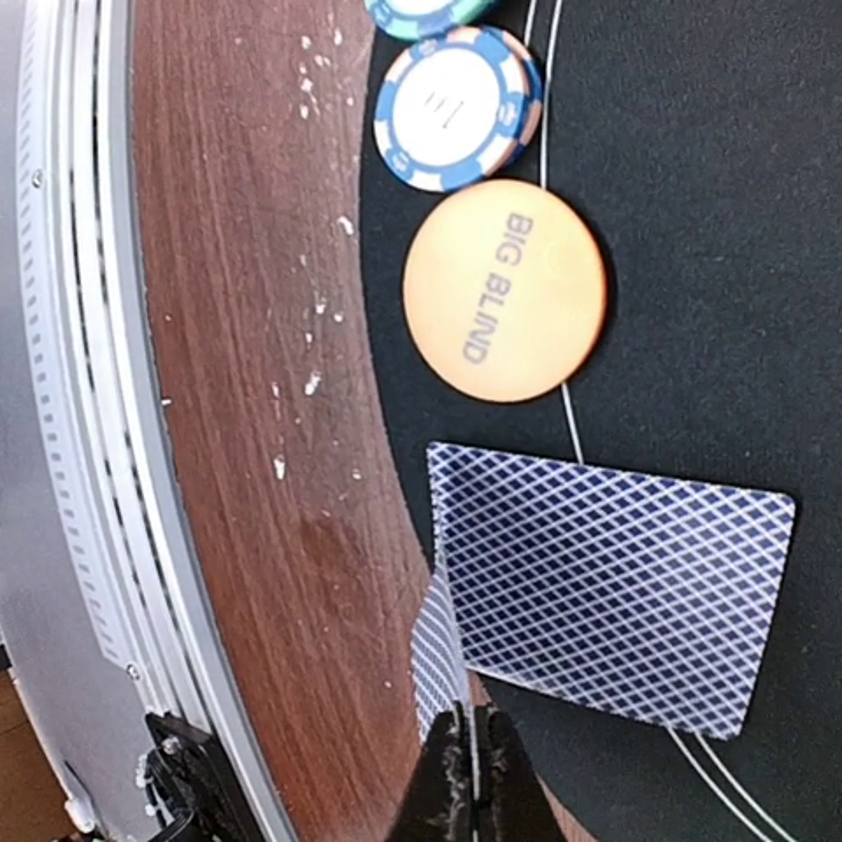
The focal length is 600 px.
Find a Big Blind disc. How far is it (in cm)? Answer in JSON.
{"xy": [506, 302], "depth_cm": 12.7}
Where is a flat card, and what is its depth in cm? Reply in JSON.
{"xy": [606, 597], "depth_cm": 13.0}
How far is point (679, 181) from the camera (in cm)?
10.6
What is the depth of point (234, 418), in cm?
19.2
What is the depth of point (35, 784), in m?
1.75
